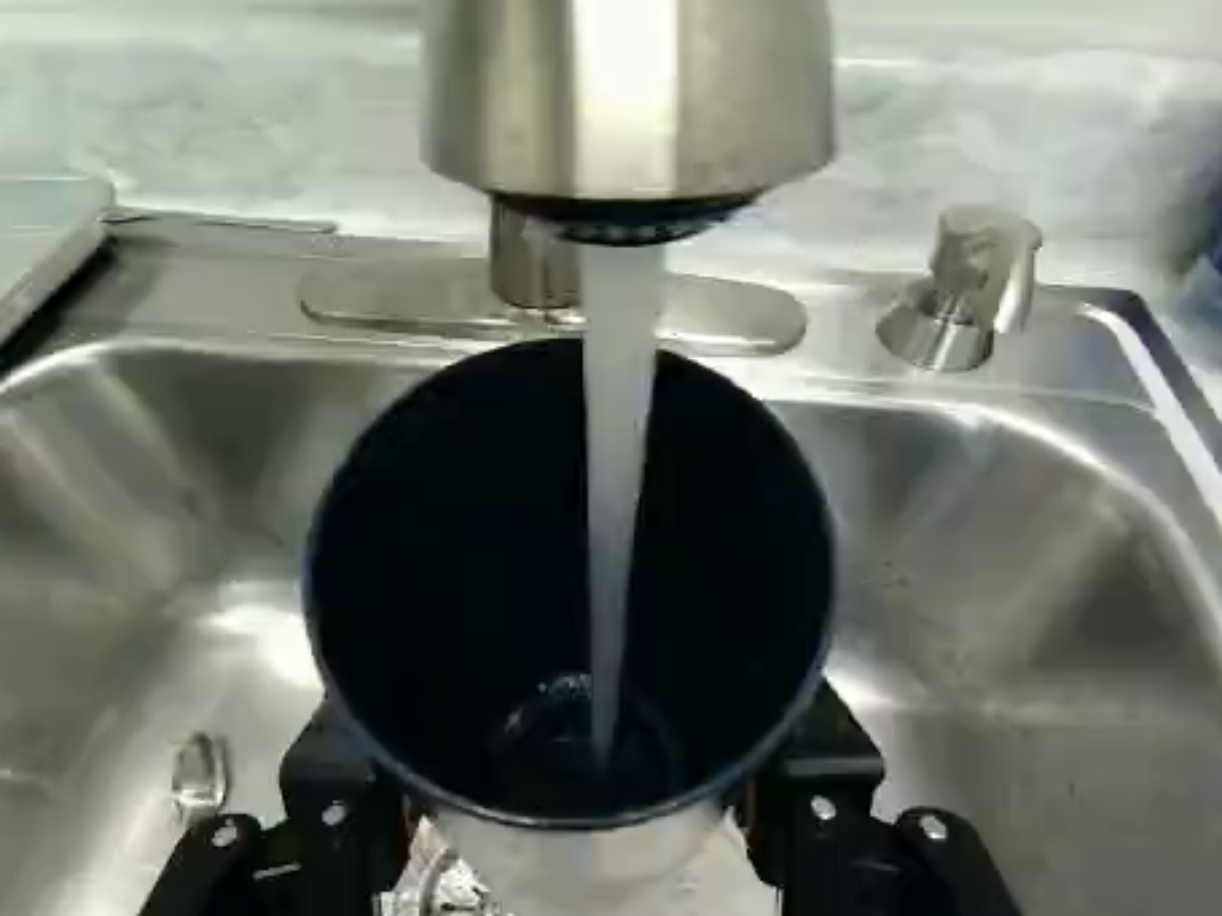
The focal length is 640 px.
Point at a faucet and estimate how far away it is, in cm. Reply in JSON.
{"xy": [981, 283], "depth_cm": 27.4}
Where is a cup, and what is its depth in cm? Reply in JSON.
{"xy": [449, 552], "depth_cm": 13.8}
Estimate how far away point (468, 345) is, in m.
0.314
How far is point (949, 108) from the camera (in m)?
0.313
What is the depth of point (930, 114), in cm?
31.5
